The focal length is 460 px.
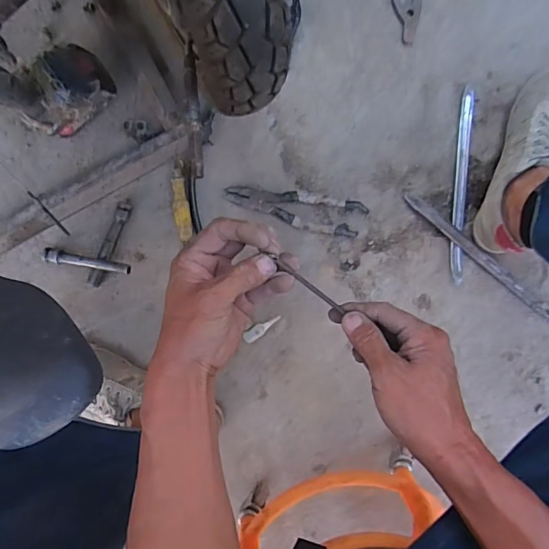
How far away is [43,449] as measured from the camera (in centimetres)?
50.3

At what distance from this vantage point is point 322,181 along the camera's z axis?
698 mm

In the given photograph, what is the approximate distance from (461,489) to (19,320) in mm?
297

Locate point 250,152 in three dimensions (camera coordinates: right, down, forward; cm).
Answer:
(-3.5, -18.2, 68.2)

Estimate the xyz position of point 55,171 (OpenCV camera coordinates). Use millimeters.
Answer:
(-323, -152, 675)

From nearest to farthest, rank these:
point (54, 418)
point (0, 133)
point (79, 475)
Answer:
1. point (54, 418)
2. point (79, 475)
3. point (0, 133)

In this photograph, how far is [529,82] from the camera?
680 mm

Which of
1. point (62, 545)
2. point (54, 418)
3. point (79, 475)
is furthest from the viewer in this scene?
point (79, 475)

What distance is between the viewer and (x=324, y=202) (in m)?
0.69

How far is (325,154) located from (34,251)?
0.46 meters

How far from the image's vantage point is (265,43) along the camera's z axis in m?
0.35

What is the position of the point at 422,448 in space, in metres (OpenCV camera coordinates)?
(0.105, 0.124, 0.327)

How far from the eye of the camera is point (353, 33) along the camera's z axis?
68.8 cm

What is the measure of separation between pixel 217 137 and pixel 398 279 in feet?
1.14

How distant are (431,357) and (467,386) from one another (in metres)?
0.43

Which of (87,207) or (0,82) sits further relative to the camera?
(87,207)

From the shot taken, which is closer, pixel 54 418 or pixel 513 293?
pixel 54 418

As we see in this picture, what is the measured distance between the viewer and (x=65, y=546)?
39.0cm

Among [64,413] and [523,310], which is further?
[523,310]

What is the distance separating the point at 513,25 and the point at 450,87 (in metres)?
0.14

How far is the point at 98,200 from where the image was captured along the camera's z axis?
26.83 inches

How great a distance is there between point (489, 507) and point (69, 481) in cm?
39.3

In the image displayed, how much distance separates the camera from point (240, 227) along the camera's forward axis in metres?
0.38
